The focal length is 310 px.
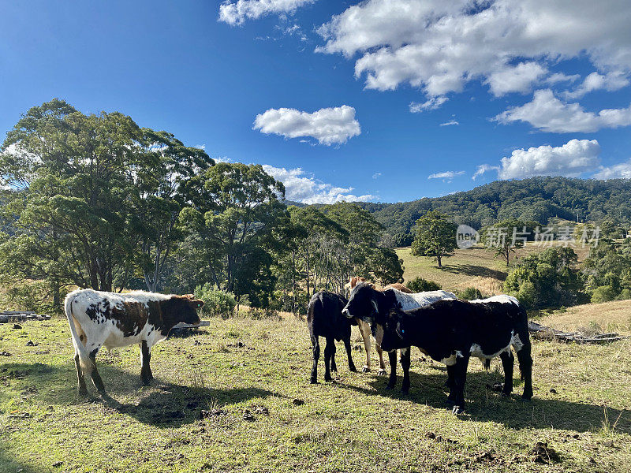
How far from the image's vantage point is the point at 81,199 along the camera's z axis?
16.8 m

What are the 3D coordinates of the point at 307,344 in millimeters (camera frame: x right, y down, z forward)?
(-286, 3748, 10633)

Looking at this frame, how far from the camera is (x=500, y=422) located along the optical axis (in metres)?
5.19

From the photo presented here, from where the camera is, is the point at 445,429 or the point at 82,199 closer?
the point at 445,429

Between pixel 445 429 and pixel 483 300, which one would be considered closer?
pixel 445 429

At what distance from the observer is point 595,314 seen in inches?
1100

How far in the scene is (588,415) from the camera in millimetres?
5371

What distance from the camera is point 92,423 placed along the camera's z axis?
16.1 feet

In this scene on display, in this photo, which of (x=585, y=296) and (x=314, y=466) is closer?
(x=314, y=466)

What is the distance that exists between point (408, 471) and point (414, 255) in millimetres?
77929

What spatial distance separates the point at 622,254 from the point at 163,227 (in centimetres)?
7099

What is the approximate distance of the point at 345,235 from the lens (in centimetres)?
4081

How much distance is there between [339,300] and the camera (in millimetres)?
8102

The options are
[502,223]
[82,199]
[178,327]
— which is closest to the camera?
[178,327]

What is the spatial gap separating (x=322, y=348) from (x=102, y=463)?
25.2 ft

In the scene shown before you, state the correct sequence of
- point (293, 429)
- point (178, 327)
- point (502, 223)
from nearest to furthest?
point (293, 429), point (178, 327), point (502, 223)

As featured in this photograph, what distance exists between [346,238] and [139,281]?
27.9 m

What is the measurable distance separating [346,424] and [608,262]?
65536 mm

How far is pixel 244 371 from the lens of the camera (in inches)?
299

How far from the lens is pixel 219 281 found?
113 feet

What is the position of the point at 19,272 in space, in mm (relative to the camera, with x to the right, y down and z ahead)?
(-17961, 2176, 18656)

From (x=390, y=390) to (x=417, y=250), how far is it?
73.1 meters

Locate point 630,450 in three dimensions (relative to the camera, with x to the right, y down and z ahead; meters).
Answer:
(4.34, 2.95, 4.24)
